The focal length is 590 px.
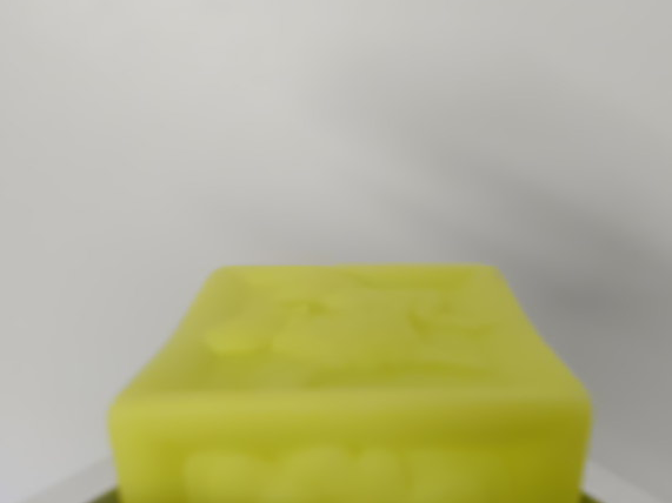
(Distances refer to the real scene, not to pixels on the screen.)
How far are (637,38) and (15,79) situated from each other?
306mm

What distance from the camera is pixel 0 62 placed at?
0.301m

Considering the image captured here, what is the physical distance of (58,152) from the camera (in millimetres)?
312

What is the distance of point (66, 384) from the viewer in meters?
0.347

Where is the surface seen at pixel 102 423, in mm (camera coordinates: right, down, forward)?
(-135, 101, 353)

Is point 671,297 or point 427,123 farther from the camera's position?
point 671,297

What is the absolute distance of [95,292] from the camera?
332 mm

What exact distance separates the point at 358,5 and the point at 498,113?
0.287 ft

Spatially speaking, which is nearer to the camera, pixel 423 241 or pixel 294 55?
pixel 294 55

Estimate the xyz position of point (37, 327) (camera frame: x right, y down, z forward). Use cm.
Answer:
(-16.5, 4.2, 33.8)

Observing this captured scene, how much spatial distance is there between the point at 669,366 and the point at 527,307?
0.299 feet

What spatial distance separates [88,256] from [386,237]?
0.526 feet

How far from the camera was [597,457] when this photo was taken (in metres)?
0.354

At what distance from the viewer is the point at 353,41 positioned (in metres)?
0.295

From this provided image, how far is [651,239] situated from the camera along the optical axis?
318 mm

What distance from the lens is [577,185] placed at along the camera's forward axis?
0.311 metres

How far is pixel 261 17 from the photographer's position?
29.3 cm

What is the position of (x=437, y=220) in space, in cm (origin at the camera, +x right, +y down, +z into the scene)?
(5.4, -1.7, 31.8)

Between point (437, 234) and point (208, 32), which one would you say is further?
point (437, 234)

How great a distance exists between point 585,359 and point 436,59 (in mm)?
187

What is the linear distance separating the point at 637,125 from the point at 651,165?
0.89 inches
